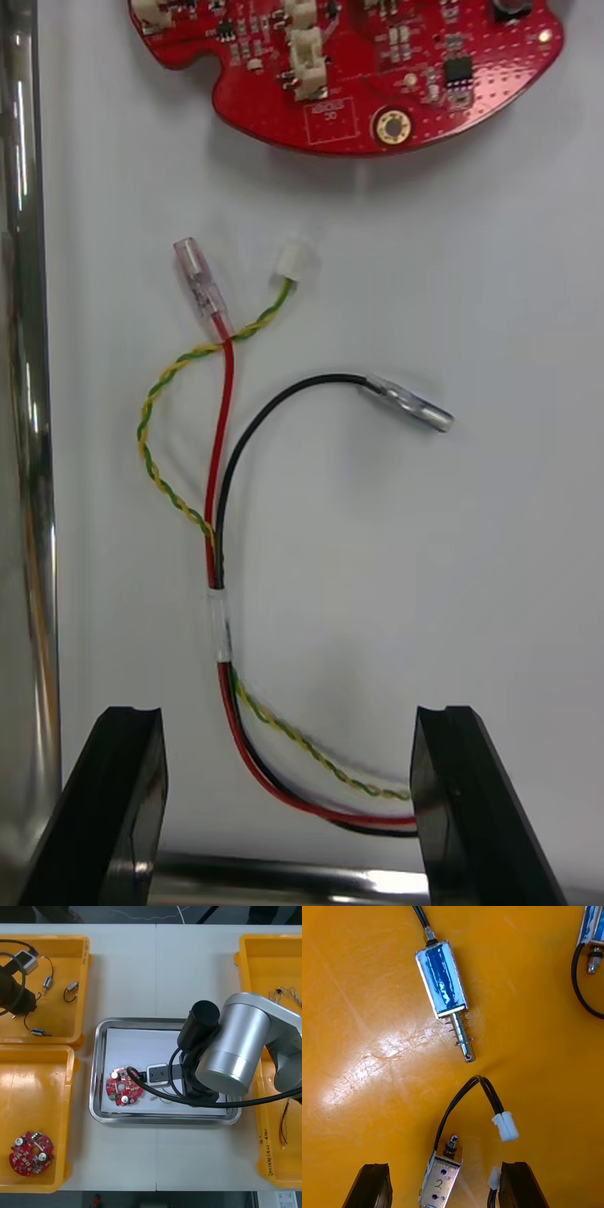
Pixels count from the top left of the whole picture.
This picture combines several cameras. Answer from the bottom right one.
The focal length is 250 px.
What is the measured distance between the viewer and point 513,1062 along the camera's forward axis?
122 millimetres

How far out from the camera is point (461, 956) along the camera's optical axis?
0.12 meters

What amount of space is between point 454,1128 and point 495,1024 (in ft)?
0.19

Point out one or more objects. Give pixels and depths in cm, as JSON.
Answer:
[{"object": "yellow bin", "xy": [358, 985], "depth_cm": 12.2}]

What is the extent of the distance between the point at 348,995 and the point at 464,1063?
0.07 meters

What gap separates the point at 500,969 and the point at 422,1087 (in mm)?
70

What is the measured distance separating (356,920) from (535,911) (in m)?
0.08

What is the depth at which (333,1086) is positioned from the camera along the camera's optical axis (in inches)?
5.20

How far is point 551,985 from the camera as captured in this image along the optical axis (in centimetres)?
11.5

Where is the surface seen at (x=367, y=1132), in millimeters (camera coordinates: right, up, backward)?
(-47, -42, -135)

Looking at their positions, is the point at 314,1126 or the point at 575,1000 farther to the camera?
the point at 314,1126

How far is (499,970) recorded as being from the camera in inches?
4.55

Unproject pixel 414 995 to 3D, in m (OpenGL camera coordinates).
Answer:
(-0.019, 0.030, -0.121)

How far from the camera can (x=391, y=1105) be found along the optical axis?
0.431 ft

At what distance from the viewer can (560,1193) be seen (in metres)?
0.13

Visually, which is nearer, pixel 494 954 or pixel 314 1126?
pixel 494 954

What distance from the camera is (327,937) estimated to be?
0.392 ft
